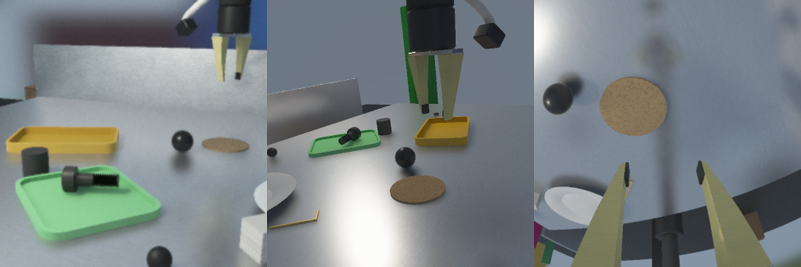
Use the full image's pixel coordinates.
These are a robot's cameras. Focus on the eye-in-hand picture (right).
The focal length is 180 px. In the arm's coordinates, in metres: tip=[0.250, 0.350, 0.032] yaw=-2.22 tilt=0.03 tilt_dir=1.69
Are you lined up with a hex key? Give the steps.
Hex key: at (629, 188)
Where the gripper would land: (659, 93)
Gap right in the picture ≈ -0.059 m
Gap up in the picture ≈ -0.214 m
Picture right, in the arm's axes = (cos(yaw), sin(yaw)) = (cos(-2.22), sin(-2.22)) = (-0.605, -0.797)
Picture up, in the arm's axes = (-sin(yaw), cos(yaw)) = (0.797, -0.605)
Move = gap right × picture right + gap up × picture up = -0.059 × (-0.605, -0.797) + (-0.214) × (0.797, -0.605) = (-0.135, 0.176) m
Target = tip + move = (0.250, 0.350) + (-0.135, 0.176) = (0.115, 0.526) m
Length of the move = √((-0.135)² + 0.176²) = 0.222 m
Lined up (within 0.02 m)? 0.222 ≥ 0.02, so no
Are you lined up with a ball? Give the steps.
Ball: at (558, 98)
Where the gripper would land: (659, 93)
Gap right in the picture ≈ -0.123 m
Gap up in the picture ≈ 0.015 m, ignoring height (the point only appears below the landing spot because of the viewpoint)
Picture right, in the arm's axes = (cos(yaw), sin(yaw)) = (cos(-2.22), sin(-2.22)) = (-0.605, -0.797)
Picture up, in the arm's axes = (-sin(yaw), cos(yaw)) = (0.797, -0.605)
Move = gap right × picture right + gap up × picture up = -0.123 × (-0.605, -0.797) + 0.015 × (0.797, -0.605) = (0.086, 0.089) m
Target = tip + move = (0.250, 0.350) + (0.086, 0.089) = (0.336, 0.439) m
Length of the move = √(0.086² + 0.089²) = 0.124 m
Lined up (within 0.02 m)? 0.124 ≥ 0.02, so no
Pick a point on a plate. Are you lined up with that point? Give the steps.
Plate: at (573, 203)
Where the gripper would land: (659, 93)
Gap right in the picture ≈ -0.216 m
Gap up in the picture ≈ -0.297 m
Picture right, in the arm's axes = (cos(yaw), sin(yaw)) = (cos(-2.22), sin(-2.22)) = (-0.605, -0.797)
Picture up, in the arm's axes = (-sin(yaw), cos(yaw)) = (0.797, -0.605)
Move = gap right × picture right + gap up × picture up = -0.216 × (-0.605, -0.797) + (-0.297) × (0.797, -0.605) = (-0.106, 0.352) m
Target = tip + move = (0.250, 0.350) + (-0.106, 0.352) = (0.144, 0.702) m
Length of the move = √((-0.106)² + 0.352²) = 0.368 m
Lined up (within 0.02 m)? 0.368 ≥ 0.02, so no
